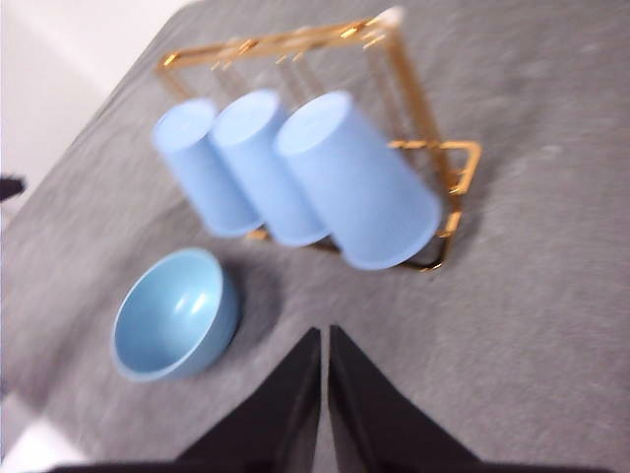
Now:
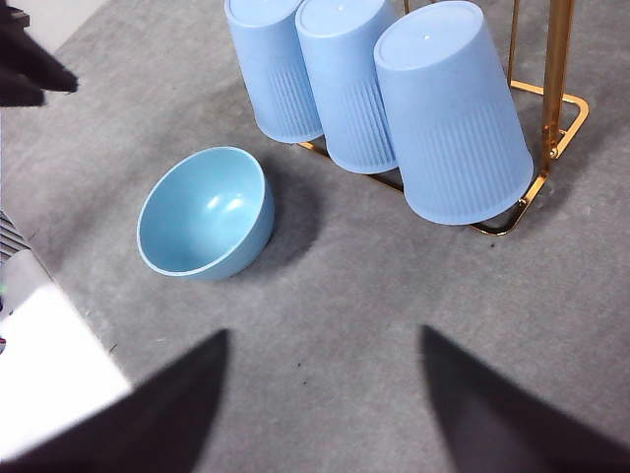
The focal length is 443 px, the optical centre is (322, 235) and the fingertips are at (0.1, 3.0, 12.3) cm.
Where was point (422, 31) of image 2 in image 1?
[309, 120]
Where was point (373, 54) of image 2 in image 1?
[279, 146]
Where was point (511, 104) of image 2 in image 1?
[398, 158]
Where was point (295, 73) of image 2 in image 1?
[226, 176]
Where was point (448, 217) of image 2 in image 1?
[381, 261]
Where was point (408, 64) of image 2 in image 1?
[303, 147]
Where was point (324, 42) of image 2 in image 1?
[238, 147]
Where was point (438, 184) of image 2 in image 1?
[362, 235]
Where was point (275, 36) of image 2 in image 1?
[200, 152]
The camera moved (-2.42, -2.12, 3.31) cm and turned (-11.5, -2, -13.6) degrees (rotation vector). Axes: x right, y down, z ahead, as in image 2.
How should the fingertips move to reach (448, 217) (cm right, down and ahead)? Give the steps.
Same point in image 1: (381, 261)
Lens distortion: small
With the camera's turn undone = (381, 261) rotated by (11.5, 2, 13.6) degrees = (400, 188)
Parallax in x = 400 - 448 = -48 px
Pixels from centre = 400 - 322 = 78 px
Depth = (focal length * move right - pixels from centre * move ahead) / parallax = (443 * (-2.42) - 78 * 3.31) / (-48) = (-1072.06 - 258.18) / (-48) = -1330.24 / (-48) = 27.7 cm
Right of the camera = (x - centre x) * depth / focal length = (448 - 322) * 27.7 / 443 = 7.9 cm
Down from the camera = (y - centre y) * depth / focal length = (217 - 235) * 27.7 / 443 = -1.1 cm
From the fingertips = (right, down, depth) - fingertips = (7.9, -1.1, 27.7) - (0.1, 3.0, 12.3) = (7.8, -4.1, 15.4) cm
If I closed now, would that point be between the fingertips? no
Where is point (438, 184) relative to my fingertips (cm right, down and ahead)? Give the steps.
Same point in image 1: (362, 235)
Lens distortion: small
With the camera's turn undone = (362, 235) rotated by (11.5, 2, 13.6) degrees = (388, 157)
Parallax in x = 388 - 438 = -50 px
Pixels from centre = 388 - 322 = 66 px
Depth = (focal length * move right - pixels from centre * move ahead) / parallax = (443 * (-2.42) - 66 * 3.31) / (-50) = (-1072.06 - 218.46) / (-50) = -1290.52 / (-50) = 25.8 cm
Right of the camera = (x - centre x) * depth / focal length = (438 - 322) * 25.8 / 443 = 6.8 cm
Down from the camera = (y - centre y) * depth / focal length = (184 - 235) * 25.8 / 443 = -3.0 cm
From the fingertips = (right, down, depth) - fingertips = (6.8, -3.0, 25.8) - (0.1, 3.0, 12.3) = (6.7, -6.0, 13.5) cm
If I closed now, would that point be between the fingertips? no
